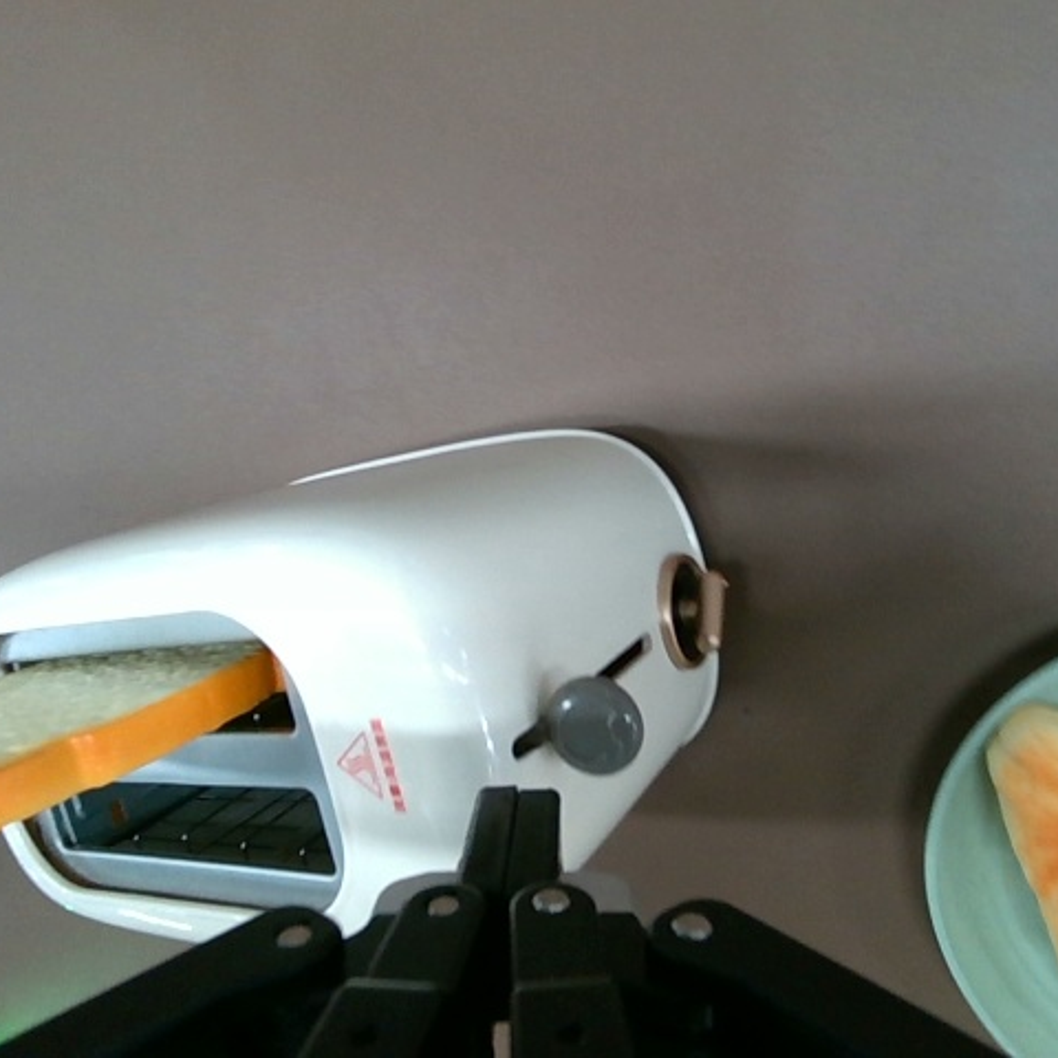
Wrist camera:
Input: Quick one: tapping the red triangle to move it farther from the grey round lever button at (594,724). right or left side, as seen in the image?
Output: right
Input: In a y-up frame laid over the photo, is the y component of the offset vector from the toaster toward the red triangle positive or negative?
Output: negative
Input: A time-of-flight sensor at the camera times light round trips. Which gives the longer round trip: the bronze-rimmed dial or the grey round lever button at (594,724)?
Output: the bronze-rimmed dial
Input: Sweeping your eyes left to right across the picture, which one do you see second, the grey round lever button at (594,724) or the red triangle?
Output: the grey round lever button
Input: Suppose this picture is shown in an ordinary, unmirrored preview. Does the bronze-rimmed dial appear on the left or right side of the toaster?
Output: right
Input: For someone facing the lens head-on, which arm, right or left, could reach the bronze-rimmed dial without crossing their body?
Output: left
